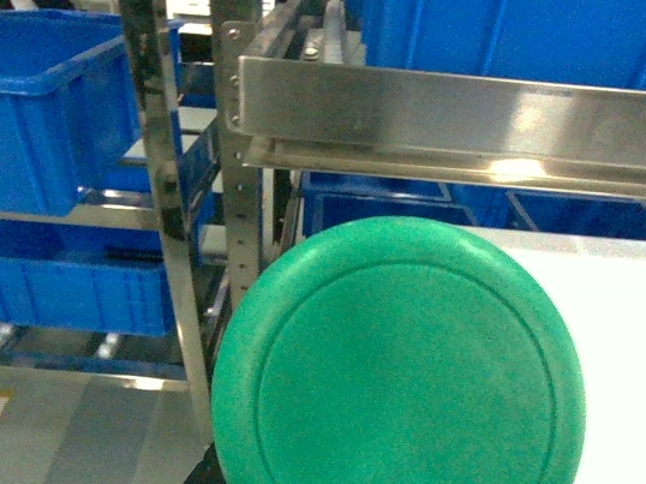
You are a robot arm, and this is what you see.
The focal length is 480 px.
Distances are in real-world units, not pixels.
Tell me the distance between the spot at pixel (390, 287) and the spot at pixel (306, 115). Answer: Roughly 0.388 meters
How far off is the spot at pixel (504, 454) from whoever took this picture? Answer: Roughly 0.064 meters
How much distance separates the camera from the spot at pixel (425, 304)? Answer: Roughly 0.063 meters
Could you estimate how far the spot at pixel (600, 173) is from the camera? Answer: Roughly 0.476 meters
